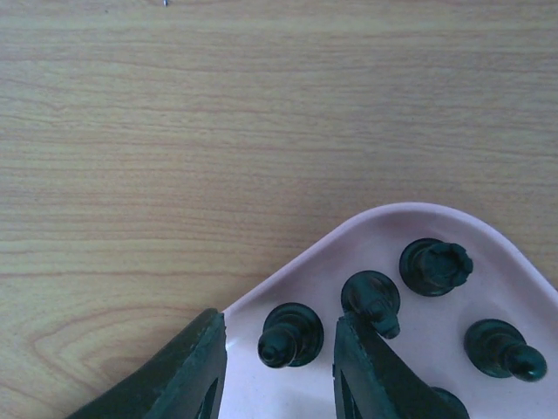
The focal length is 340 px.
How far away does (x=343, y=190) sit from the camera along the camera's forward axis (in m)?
0.12

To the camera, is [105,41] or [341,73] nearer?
[341,73]

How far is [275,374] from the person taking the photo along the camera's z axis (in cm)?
11.0

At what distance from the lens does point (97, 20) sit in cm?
16.2

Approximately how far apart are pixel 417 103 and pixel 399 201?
3.6cm

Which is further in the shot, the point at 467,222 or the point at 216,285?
the point at 216,285

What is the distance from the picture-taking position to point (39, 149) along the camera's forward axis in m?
0.15

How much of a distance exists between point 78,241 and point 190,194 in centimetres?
5.3

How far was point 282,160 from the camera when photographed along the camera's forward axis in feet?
0.42

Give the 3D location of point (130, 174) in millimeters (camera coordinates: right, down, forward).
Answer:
(-62, -14, 141)

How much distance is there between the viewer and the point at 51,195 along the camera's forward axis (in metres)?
0.15

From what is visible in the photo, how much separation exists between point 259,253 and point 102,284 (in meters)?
0.07

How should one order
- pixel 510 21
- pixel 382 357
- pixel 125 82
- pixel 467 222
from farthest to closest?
1. pixel 125 82
2. pixel 510 21
3. pixel 467 222
4. pixel 382 357

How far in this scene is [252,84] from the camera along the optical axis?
0.448 feet

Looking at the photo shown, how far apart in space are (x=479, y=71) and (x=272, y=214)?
8.8 cm

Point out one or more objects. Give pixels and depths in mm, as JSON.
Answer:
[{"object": "pink tray", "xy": [366, 229], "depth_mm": 107}]

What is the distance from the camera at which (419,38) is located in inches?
4.92

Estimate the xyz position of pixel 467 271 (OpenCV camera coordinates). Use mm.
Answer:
(45, 15, 82)
